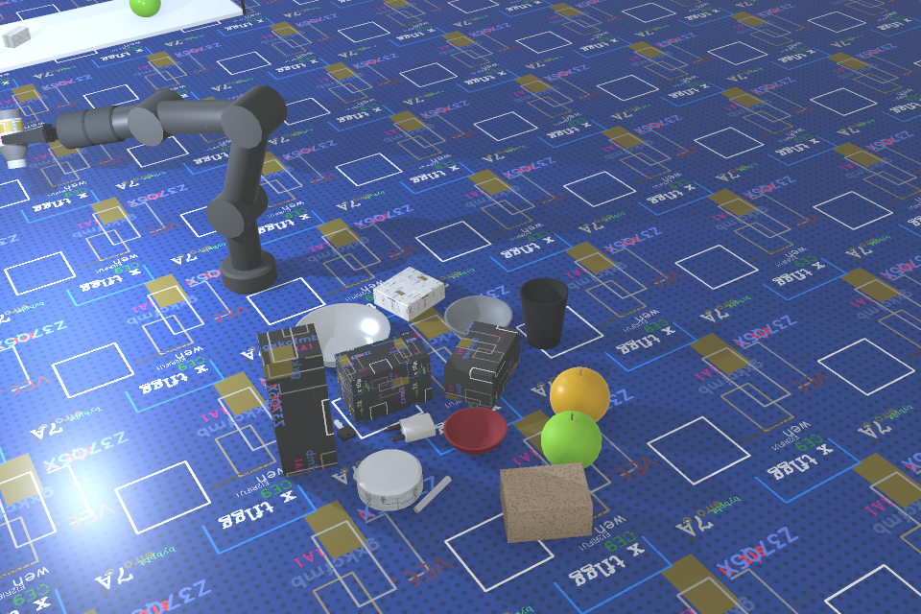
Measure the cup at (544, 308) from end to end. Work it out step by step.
Real size ≈ 10.7 cm
Edges: (544, 277), (544, 348)
Size in the image = 348 − 277 = 71 px
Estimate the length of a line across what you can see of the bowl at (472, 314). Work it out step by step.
Real size ≈ 10.0 cm
Edges: (446, 321), (508, 306)
Size in the image = √((508 − 446)² + (321 − 306)²) = 64 px
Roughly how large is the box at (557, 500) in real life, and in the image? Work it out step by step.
Real size ≈ 10.7 cm
Edges: (502, 506), (590, 498)
Size in the image = √((590 − 502)² + (506 − 498)²) = 88 px
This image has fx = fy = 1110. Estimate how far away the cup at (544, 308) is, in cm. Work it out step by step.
Distance from the camera = focal length × real size ÷ size in the image = 1110 × 10.7 ÷ 71 = 167.3 cm
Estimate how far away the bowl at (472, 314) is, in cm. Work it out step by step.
Distance from the camera = focal length × real size ÷ size in the image = 1110 × 10.0 ÷ 64 = 173.4 cm
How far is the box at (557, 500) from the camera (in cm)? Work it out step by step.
Distance from the camera = focal length × real size ÷ size in the image = 1110 × 10.7 ÷ 88 = 135.0 cm
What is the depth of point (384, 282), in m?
1.779
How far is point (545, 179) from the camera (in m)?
2.093
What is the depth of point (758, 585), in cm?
129.1
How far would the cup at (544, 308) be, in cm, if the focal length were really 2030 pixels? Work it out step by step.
Distance from the camera = focal length × real size ÷ size in the image = 2030 × 10.7 ÷ 71 = 305.9 cm
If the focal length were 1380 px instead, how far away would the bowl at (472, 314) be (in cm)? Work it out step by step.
Distance from the camera = focal length × real size ÷ size in the image = 1380 × 10.0 ÷ 64 = 215.6 cm
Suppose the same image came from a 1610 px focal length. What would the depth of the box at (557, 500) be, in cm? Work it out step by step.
Distance from the camera = focal length × real size ÷ size in the image = 1610 × 10.7 ÷ 88 = 195.8 cm
